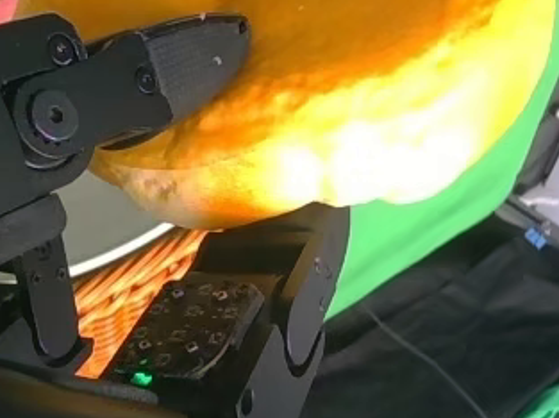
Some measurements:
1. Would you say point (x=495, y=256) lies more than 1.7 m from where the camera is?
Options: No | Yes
No
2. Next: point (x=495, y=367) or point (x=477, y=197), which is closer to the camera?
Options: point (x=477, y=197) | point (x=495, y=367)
point (x=477, y=197)
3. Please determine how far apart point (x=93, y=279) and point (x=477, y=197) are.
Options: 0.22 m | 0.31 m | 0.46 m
0.46 m
